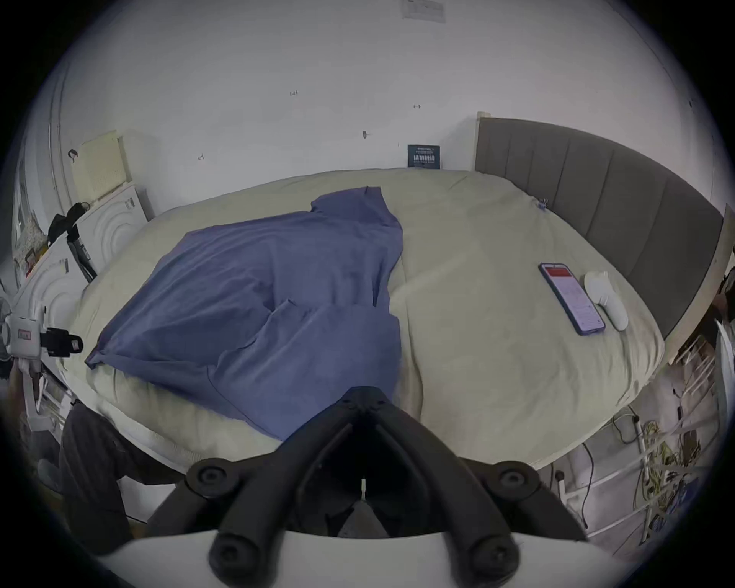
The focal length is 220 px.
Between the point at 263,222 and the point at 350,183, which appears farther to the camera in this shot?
the point at 350,183

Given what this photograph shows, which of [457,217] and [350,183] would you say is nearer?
[457,217]

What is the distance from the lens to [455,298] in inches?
11.38

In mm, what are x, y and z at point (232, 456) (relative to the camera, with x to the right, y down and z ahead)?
(-140, 168, 156)

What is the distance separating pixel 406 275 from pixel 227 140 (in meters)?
1.282

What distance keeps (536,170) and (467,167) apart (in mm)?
601

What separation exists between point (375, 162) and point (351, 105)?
0.331 meters

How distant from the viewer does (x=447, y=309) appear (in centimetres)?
27.7

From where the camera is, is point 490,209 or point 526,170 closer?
point 490,209

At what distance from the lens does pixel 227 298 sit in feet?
0.982

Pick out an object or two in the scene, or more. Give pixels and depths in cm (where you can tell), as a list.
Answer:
- phone [572,297]
- grey headboard [596,199]
- shirt [258,285]: 31.8 cm

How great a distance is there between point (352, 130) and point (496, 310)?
3.558ft

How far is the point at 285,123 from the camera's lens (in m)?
0.836

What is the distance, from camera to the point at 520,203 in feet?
1.620

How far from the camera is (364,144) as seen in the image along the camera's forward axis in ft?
3.108

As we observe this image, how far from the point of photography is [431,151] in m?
0.964

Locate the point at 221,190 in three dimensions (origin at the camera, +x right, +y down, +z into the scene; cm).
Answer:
(-89.1, -63.5, 102.9)

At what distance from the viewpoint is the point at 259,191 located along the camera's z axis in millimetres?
835
